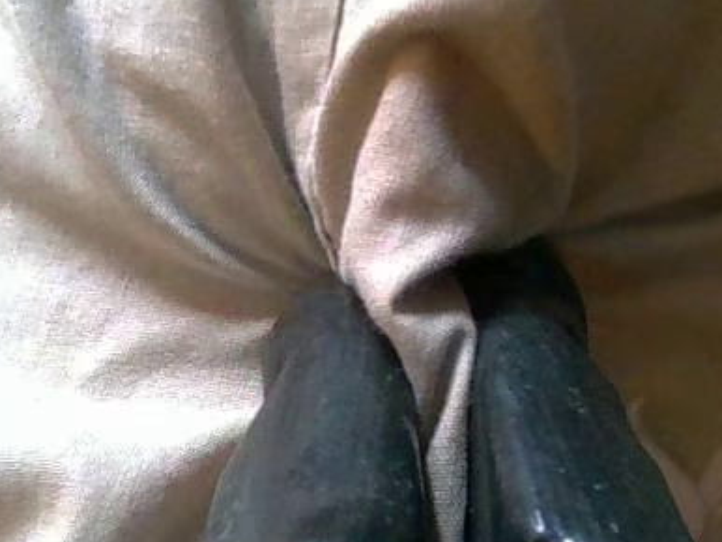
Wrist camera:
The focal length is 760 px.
**Check whether the distance from the camera to the point at 255,298 is below 20 cm.**
yes

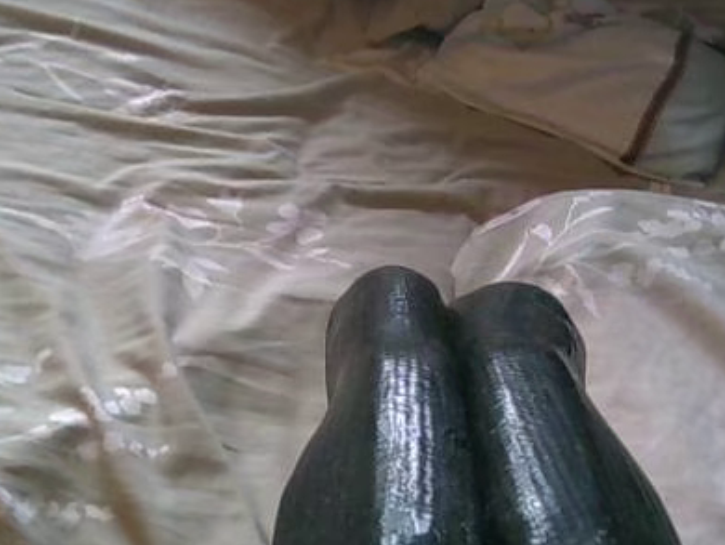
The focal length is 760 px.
**Check whether the distance from the camera to the point at 694,218 is below 100 cm.**
yes

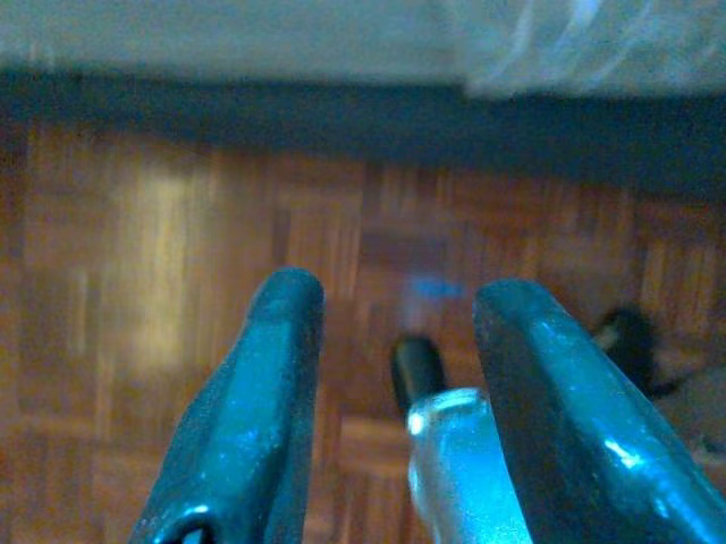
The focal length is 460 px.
**Check whether the distance from the camera to the point at 605,426 is below 7 cm.**
yes

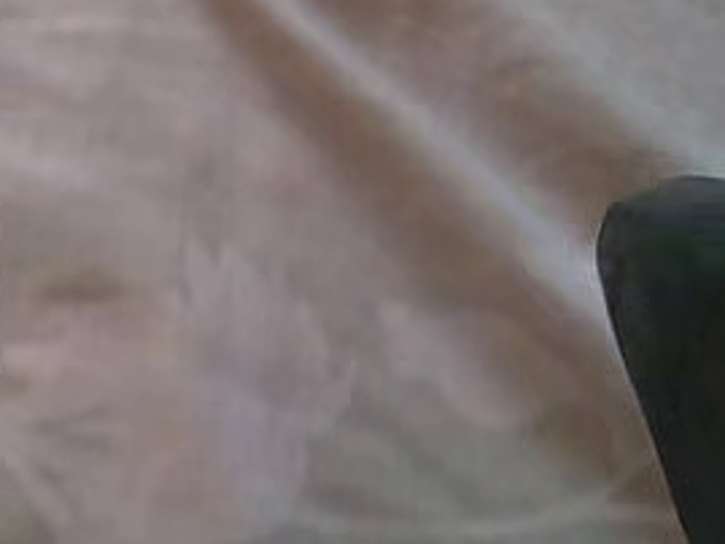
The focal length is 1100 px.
**Check whether the distance from the camera to the point at 704,284 is below 6 cm.**
no

